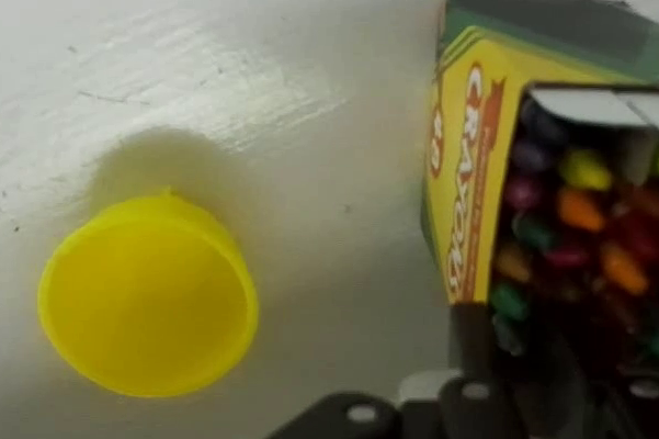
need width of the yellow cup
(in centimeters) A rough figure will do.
6 centimetres
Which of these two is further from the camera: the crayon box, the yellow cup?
the yellow cup
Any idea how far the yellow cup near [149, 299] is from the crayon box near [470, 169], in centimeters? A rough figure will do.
12 centimetres
